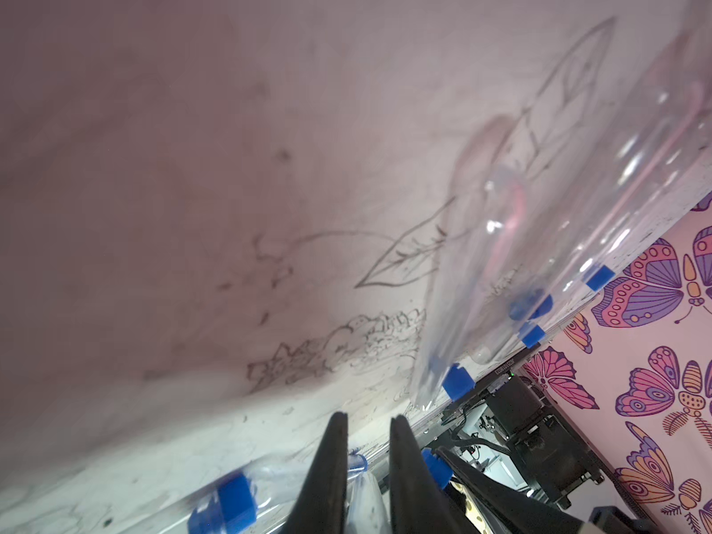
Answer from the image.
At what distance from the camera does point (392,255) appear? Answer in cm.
~6.5 cm
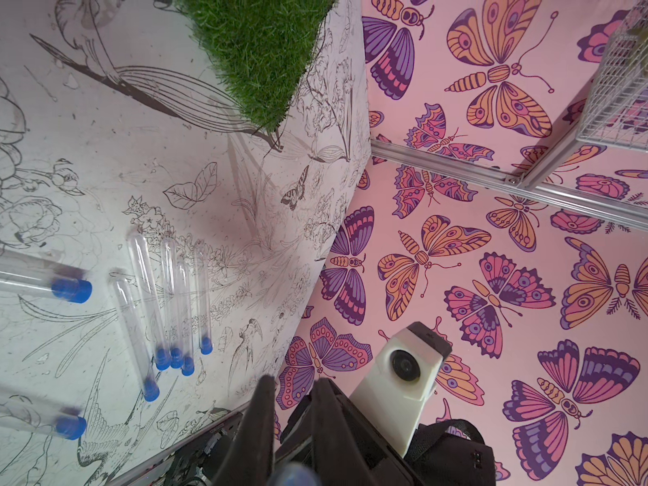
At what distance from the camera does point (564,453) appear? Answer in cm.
~63.2 cm
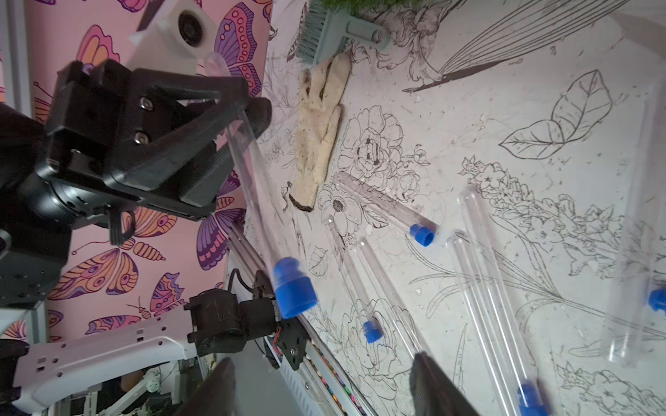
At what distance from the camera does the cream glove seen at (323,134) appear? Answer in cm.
~39.9 cm
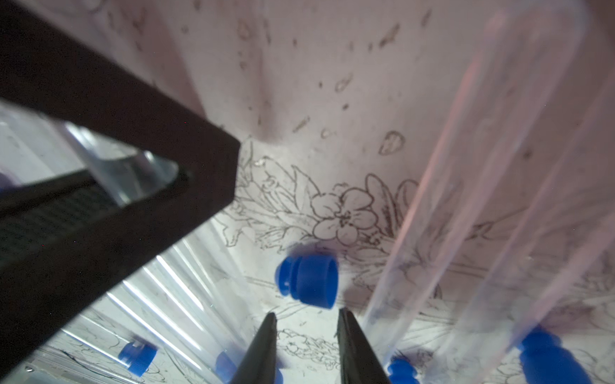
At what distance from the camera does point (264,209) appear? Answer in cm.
~8.1 cm
